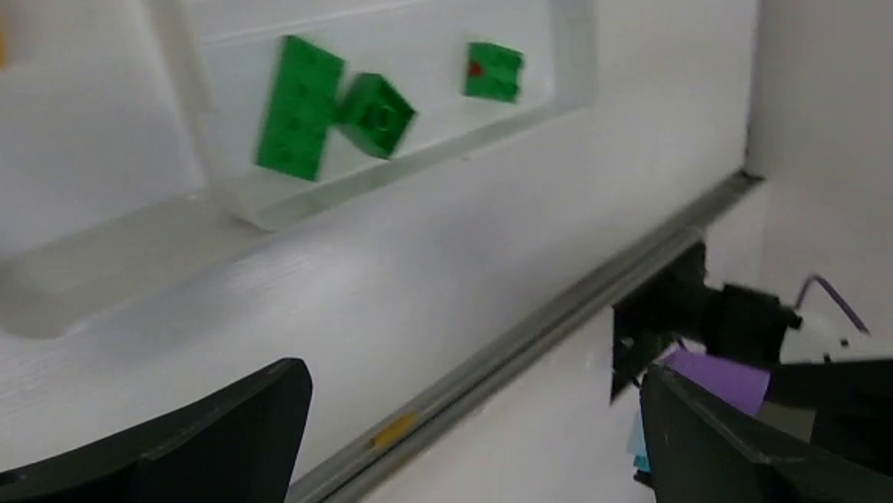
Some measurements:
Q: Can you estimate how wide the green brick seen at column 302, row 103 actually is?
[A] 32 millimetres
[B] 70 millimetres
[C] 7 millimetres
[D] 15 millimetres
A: A
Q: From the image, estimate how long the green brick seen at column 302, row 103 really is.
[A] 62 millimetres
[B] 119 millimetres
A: A
